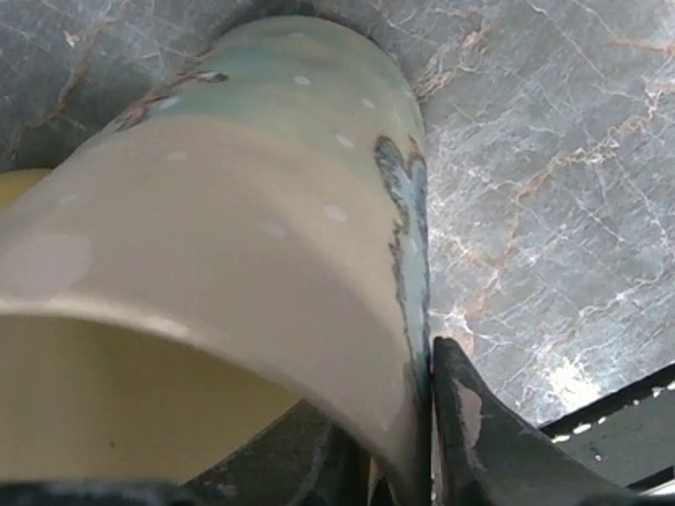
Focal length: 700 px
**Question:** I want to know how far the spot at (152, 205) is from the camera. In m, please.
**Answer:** approximately 0.101 metres

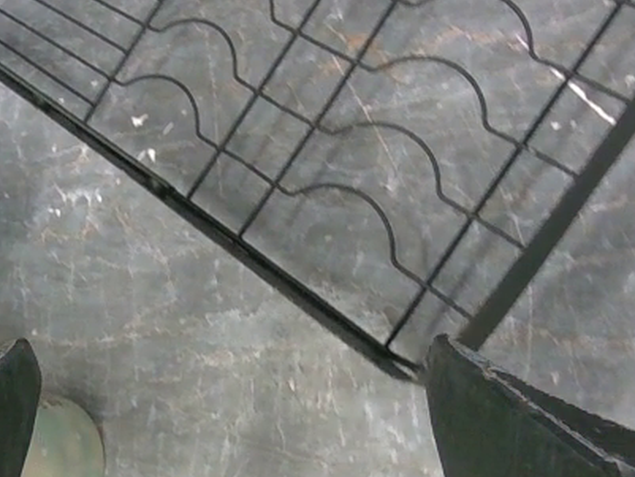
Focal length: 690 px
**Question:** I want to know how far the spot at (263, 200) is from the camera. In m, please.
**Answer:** approximately 0.345 metres

